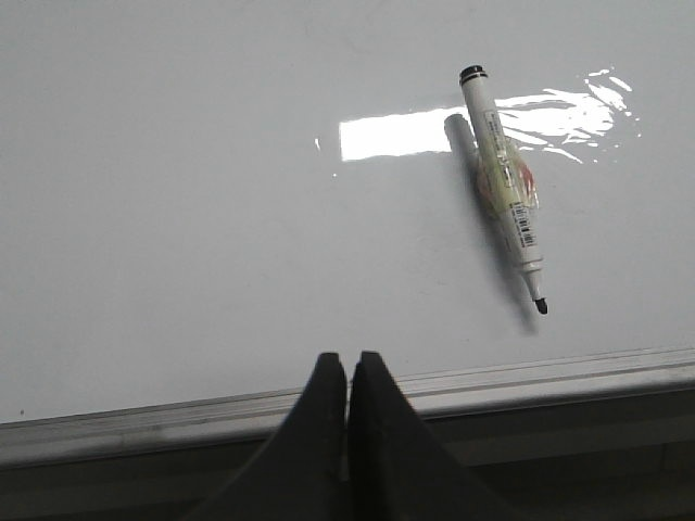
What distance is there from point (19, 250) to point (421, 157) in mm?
228

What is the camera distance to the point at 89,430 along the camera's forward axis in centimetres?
26.0

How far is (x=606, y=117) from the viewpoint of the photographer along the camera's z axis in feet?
1.049

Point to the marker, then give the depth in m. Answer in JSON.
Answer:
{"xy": [504, 183], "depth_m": 0.285}

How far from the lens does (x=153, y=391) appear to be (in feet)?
0.890

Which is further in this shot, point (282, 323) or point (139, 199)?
point (139, 199)

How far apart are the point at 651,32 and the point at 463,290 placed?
209 mm

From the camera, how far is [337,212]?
301mm

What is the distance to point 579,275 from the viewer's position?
29.1cm

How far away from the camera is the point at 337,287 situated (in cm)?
28.8

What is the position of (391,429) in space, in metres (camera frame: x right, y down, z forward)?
(0.007, 0.029, 0.082)

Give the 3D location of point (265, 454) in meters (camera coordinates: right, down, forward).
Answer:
(-0.011, 0.030, 0.075)

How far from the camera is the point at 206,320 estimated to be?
0.282 m

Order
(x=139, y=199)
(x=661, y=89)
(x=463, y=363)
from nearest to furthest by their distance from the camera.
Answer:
(x=463, y=363)
(x=139, y=199)
(x=661, y=89)

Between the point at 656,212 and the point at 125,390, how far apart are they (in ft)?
0.985

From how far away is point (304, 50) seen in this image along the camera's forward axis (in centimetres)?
33.4

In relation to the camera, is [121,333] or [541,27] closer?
[121,333]

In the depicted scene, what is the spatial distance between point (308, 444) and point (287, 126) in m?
0.261
